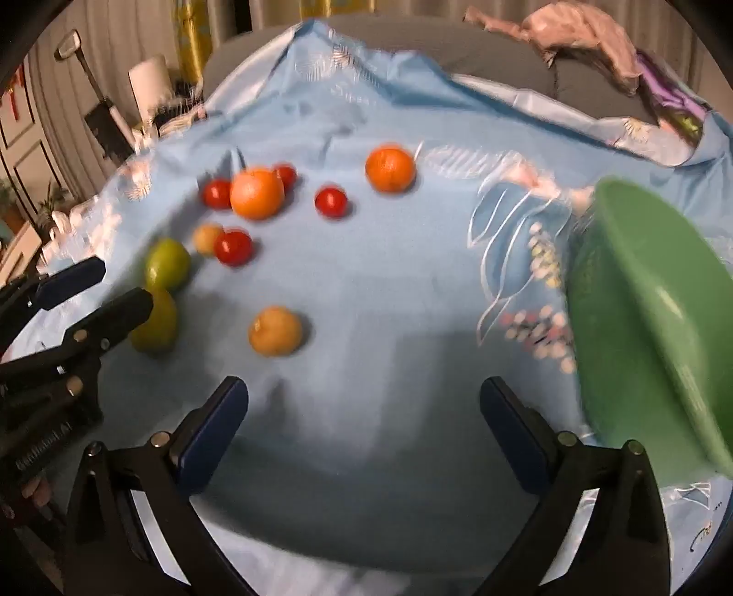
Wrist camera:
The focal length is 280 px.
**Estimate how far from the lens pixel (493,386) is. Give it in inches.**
Close to 3.8 inches.

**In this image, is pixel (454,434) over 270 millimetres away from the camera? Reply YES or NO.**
NO

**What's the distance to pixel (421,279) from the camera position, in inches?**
That's 6.7 inches.

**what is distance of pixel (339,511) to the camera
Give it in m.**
0.094 metres, roughly.

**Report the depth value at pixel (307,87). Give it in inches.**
About 15.1 inches from the camera.

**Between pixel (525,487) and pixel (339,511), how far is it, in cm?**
It comes to 7.6 centimetres.

